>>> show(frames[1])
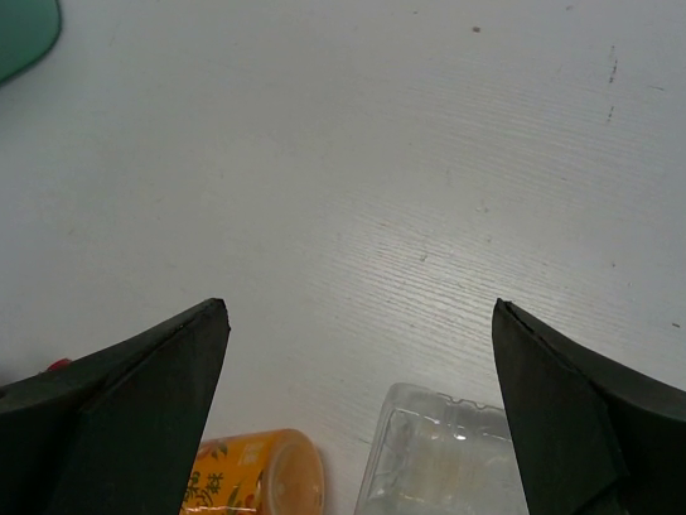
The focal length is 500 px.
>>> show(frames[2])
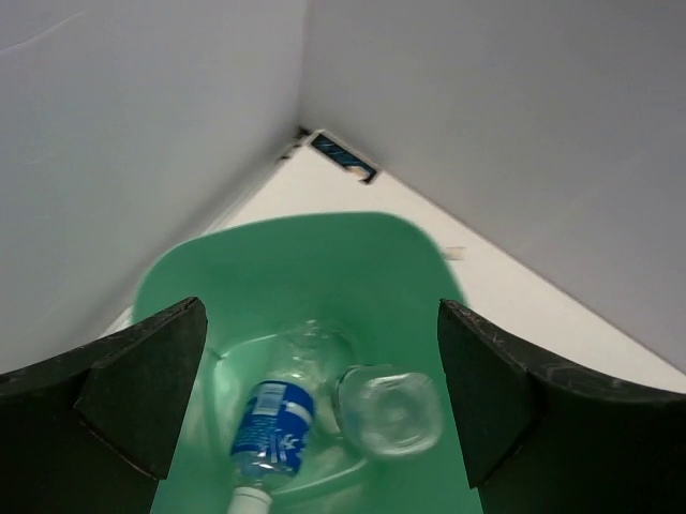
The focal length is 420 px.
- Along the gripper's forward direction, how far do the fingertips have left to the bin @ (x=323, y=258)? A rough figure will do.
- 5 inches
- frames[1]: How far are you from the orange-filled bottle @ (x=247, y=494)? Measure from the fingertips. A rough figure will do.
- 6 inches
